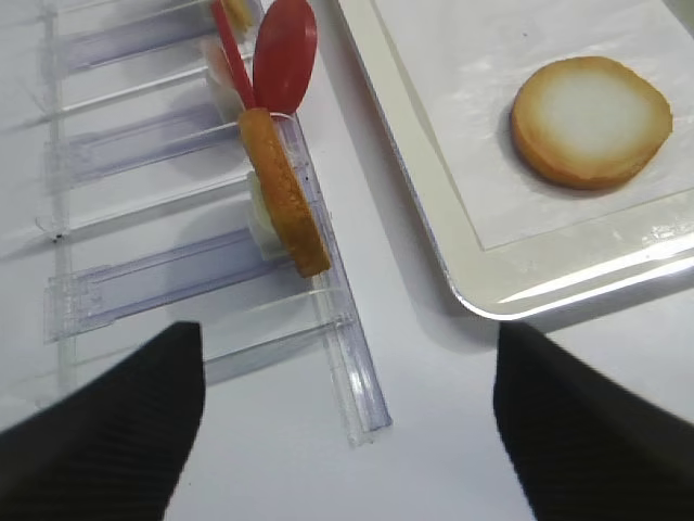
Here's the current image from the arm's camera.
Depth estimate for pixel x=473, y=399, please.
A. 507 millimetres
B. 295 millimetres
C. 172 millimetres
B. 295 millimetres
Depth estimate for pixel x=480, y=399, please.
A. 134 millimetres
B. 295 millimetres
B. 295 millimetres
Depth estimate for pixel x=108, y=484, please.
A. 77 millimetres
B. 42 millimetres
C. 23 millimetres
A. 77 millimetres
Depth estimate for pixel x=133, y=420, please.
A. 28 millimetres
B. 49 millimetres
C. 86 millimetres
C. 86 millimetres
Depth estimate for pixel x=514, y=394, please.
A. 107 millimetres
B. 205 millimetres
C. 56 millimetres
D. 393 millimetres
A. 107 millimetres
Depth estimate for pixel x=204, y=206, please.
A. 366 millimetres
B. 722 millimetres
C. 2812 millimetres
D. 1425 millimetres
A. 366 millimetres
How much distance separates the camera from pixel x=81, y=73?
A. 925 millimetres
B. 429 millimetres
B. 429 millimetres
